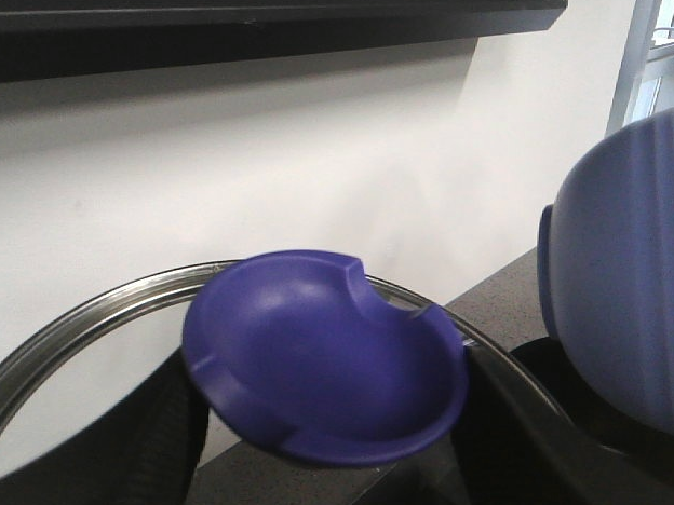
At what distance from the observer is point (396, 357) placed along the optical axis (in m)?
0.117

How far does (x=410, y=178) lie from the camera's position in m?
0.475

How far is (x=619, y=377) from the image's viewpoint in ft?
0.651

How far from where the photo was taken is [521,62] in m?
0.539

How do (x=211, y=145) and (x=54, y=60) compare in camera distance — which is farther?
(x=211, y=145)

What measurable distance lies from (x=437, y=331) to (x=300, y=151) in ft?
0.895

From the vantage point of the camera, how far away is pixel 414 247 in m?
0.520

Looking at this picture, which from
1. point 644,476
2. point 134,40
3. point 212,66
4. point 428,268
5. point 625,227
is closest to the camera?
point 644,476

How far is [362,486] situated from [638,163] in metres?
0.310

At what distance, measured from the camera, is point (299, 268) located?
0.424 ft

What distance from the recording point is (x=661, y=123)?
0.597ft

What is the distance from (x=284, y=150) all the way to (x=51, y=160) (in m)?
0.148

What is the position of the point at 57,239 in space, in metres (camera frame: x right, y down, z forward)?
(-0.141, -0.007, 0.270)

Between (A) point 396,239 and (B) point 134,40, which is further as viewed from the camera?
(A) point 396,239

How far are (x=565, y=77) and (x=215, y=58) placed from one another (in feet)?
1.710

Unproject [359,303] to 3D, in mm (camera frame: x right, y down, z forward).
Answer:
(5, 12, 127)

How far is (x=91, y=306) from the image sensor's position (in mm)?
153

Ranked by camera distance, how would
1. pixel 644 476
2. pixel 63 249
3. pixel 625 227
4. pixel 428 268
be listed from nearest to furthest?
pixel 644 476 < pixel 625 227 < pixel 63 249 < pixel 428 268

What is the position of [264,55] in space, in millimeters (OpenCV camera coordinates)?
(-35, -94, 250)

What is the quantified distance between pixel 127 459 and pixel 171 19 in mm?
180

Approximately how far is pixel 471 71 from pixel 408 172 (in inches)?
4.41

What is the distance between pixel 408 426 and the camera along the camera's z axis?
0.339 feet

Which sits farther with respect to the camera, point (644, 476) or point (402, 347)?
point (402, 347)
